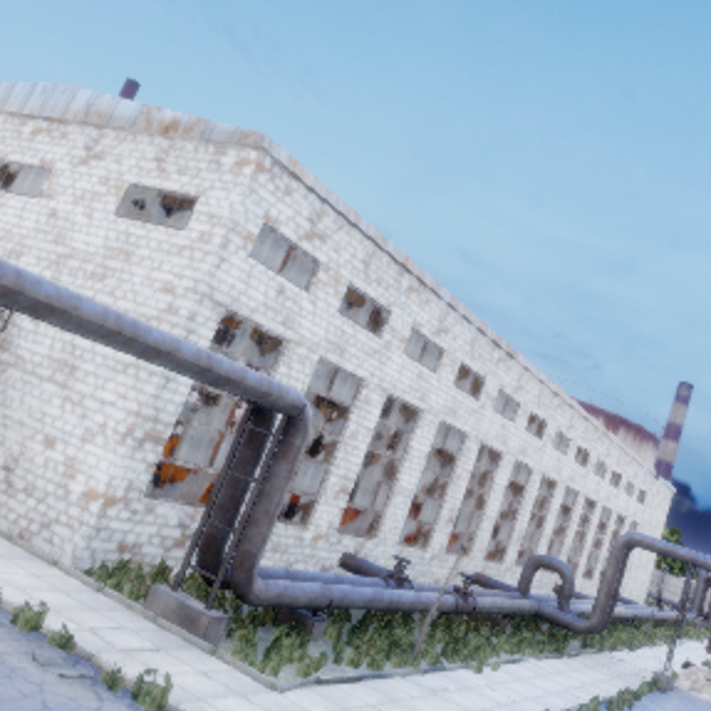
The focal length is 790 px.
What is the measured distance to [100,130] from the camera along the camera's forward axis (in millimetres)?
25020

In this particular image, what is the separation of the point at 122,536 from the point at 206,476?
7.08m

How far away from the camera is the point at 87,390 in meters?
21.7

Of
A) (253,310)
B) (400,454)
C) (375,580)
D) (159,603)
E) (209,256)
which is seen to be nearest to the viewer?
(159,603)

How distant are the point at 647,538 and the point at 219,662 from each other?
70.8 ft

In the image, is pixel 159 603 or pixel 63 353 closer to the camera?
pixel 159 603

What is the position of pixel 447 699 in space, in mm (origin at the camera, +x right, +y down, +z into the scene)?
(2290, 7886, 19195)

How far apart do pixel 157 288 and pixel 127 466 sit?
14.9ft

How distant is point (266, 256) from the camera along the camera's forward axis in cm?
3273

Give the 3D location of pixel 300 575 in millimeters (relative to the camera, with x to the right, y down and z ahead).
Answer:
(-1192, 5509, 21416)

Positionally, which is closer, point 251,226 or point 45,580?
point 45,580

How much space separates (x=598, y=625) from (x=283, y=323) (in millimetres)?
19103

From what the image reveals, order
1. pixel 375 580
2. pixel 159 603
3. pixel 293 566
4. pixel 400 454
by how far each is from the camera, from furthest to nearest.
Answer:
1. pixel 400 454
2. pixel 293 566
3. pixel 375 580
4. pixel 159 603

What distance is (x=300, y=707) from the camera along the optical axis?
15.4 meters

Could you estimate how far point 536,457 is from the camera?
4219 centimetres

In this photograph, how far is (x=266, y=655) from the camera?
17286 millimetres

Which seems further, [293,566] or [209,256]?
[293,566]

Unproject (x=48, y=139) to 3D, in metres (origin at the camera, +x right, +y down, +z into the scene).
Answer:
(-9.43, -6.93, 26.19)

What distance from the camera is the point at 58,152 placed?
25.7m

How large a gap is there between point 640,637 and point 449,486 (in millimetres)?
18255

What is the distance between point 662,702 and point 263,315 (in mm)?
19851

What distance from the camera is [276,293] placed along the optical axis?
23.1 metres

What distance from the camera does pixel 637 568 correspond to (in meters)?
67.1
